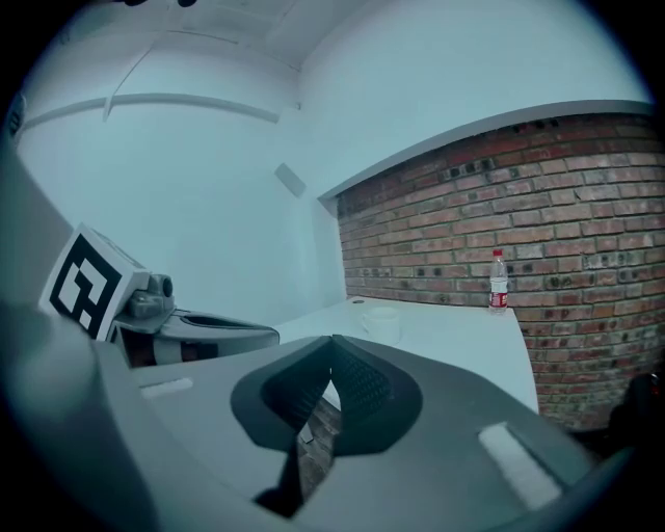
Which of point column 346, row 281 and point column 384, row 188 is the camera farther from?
point column 346, row 281
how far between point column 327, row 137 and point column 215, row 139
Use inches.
about 28.4 inches
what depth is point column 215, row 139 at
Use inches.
about 27.4 inches
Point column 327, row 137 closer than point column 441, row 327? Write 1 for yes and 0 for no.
0
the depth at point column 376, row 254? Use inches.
about 33.8 inches
